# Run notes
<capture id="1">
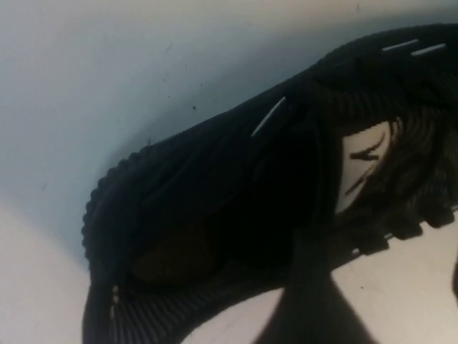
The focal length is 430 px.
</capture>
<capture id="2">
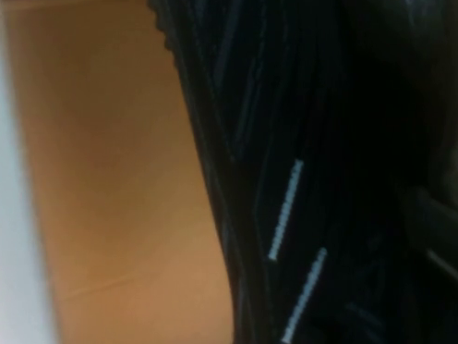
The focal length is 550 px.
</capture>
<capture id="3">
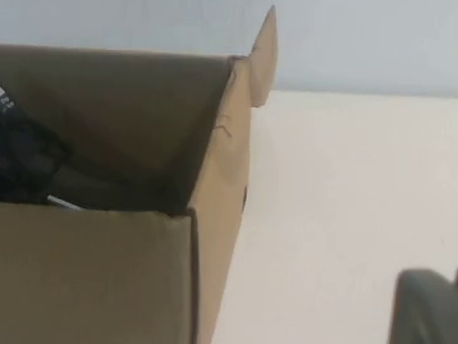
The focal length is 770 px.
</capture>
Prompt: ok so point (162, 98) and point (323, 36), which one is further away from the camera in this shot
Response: point (323, 36)

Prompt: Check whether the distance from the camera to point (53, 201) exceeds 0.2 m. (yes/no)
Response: Yes.

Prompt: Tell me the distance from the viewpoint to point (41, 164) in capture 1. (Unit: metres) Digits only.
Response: 0.235

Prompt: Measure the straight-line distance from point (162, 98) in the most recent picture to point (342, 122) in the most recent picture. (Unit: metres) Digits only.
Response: 0.242

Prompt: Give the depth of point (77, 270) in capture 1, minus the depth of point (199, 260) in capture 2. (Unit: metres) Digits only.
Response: -0.102

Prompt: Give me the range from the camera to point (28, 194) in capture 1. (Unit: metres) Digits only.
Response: 0.234

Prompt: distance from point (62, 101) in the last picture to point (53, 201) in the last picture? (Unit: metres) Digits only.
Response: 0.099

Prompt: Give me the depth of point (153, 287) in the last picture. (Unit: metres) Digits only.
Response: 0.358

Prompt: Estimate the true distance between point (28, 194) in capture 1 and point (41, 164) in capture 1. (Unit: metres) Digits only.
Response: 0.017

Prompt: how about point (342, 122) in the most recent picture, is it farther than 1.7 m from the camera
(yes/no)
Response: No.

